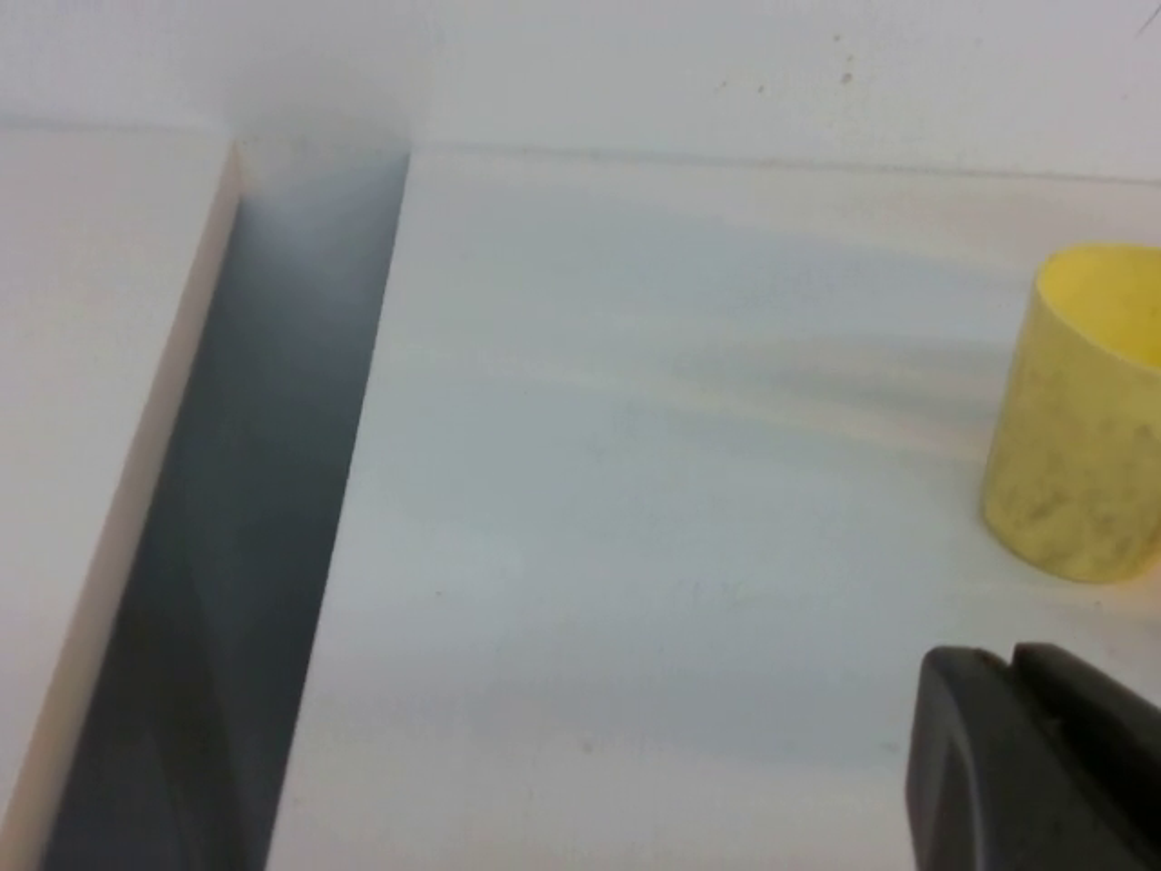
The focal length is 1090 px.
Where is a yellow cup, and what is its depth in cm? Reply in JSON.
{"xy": [1083, 414], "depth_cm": 30.9}
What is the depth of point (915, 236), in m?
0.525
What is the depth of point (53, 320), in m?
0.422
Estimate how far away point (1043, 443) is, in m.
0.324
